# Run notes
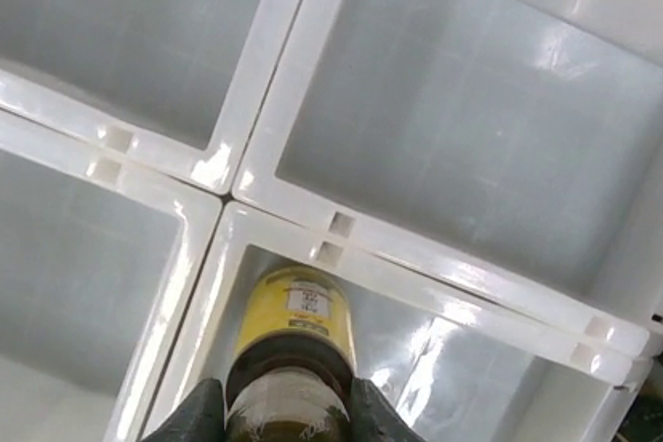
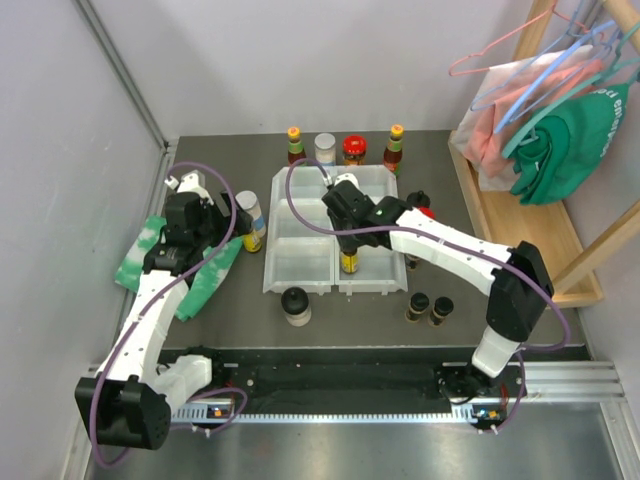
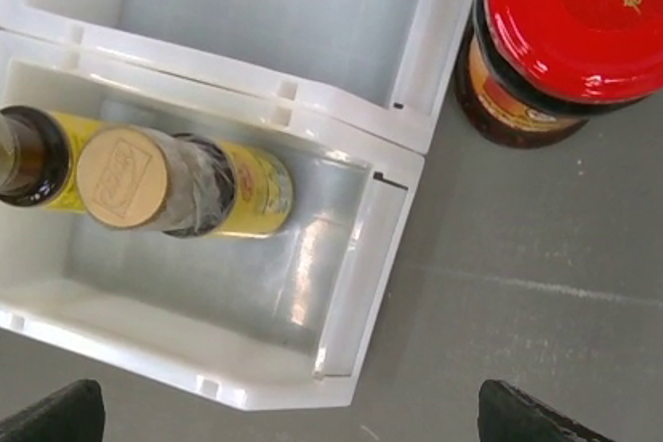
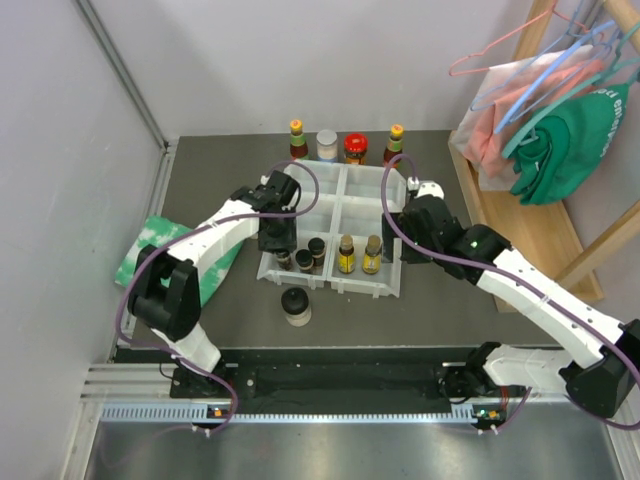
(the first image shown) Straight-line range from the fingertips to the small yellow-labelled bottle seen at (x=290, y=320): 3 centimeters.
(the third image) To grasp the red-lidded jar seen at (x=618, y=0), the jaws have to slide right.
